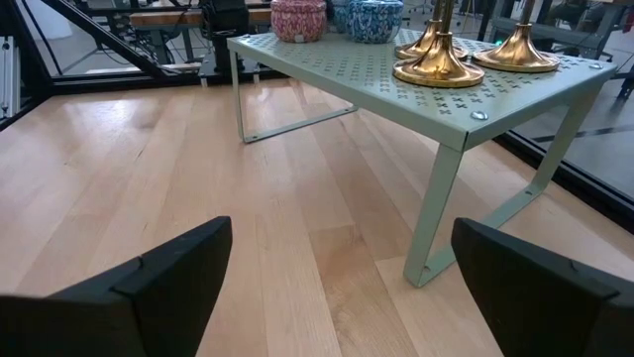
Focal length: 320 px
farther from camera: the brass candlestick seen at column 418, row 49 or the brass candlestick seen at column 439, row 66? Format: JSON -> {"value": "brass candlestick seen at column 418, row 49"}
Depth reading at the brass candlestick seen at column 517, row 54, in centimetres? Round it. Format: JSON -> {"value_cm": 26}
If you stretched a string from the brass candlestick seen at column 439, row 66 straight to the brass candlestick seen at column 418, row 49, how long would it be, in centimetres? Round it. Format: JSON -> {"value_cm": 7}
